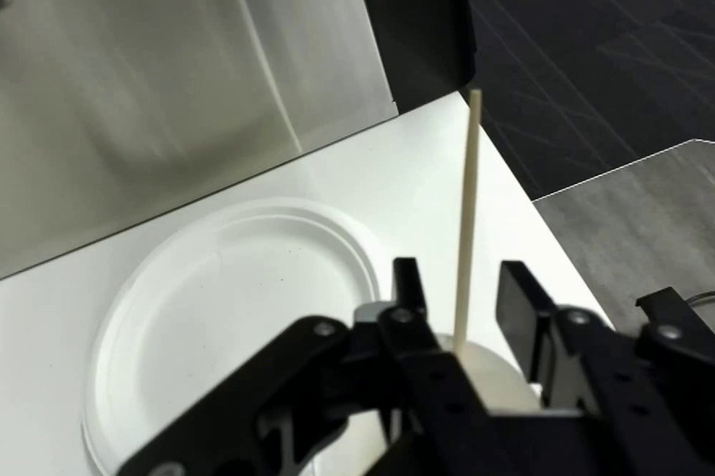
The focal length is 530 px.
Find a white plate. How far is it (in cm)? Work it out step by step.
Position in the image: (274, 262)
Opposite edges: (86, 394), (351, 219)
Apparent size = √((351 - 86)² + (394 - 219)²) = 318 px
True size ≈ 21.8 cm
Depth = focal length · true size / apparent size = 530 · 21.8 / 318 = 36.3 cm
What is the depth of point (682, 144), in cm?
139.8
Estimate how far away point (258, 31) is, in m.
0.37
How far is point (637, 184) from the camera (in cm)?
136.5
